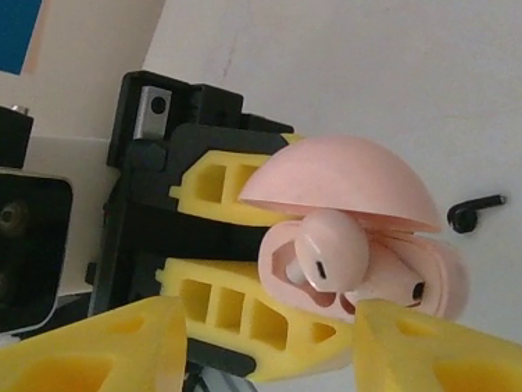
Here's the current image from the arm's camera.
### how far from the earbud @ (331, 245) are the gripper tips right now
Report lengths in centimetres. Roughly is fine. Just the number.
2

